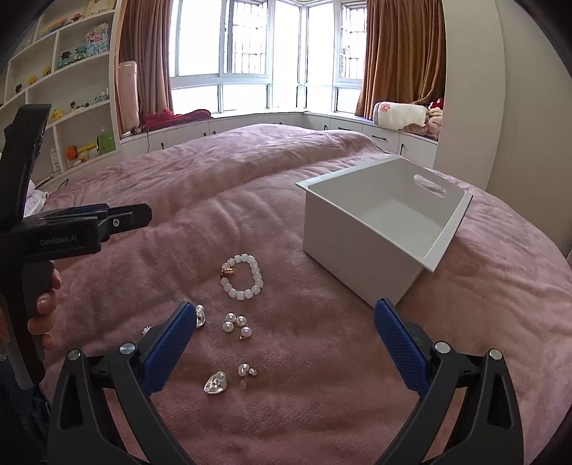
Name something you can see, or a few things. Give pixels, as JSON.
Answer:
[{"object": "empty white bin", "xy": [379, 229]}, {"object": "bead bracelet", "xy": [242, 278]}]

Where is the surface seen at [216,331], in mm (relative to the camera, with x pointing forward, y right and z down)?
(213, -75, 100)

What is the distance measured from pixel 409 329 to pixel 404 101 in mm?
2346

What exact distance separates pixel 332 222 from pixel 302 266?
0.078 meters

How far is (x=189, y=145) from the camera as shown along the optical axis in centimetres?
91.8

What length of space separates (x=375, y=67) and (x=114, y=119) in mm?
2237

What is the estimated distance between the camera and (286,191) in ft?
1.363

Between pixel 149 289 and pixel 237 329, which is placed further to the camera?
pixel 149 289

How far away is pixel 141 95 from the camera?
3.972 feet

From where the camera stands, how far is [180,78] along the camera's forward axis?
1532mm

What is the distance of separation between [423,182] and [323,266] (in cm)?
29.6

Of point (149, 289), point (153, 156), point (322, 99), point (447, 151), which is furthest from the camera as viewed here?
point (322, 99)

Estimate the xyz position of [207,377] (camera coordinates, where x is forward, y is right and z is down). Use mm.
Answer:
(173, -77, 136)

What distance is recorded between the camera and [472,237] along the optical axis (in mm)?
330

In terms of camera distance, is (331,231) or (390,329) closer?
(390,329)

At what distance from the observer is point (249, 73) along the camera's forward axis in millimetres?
1985

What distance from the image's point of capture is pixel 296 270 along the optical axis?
281 millimetres

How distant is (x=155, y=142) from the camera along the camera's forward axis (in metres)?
1.247
